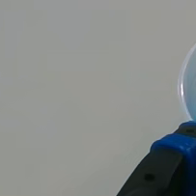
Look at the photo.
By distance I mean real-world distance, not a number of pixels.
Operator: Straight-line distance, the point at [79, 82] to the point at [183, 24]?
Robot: 0.102 m.
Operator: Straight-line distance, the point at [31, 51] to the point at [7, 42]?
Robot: 0.026 m.
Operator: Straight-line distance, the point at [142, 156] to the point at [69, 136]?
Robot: 0.061 m.
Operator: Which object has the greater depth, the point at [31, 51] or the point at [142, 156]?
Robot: The point at [31, 51].
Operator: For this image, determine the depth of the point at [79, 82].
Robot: 0.326 m.
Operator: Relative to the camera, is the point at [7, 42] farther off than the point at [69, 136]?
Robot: Yes.
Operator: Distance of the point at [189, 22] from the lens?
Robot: 0.327 m.
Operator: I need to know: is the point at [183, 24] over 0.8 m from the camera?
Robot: No.
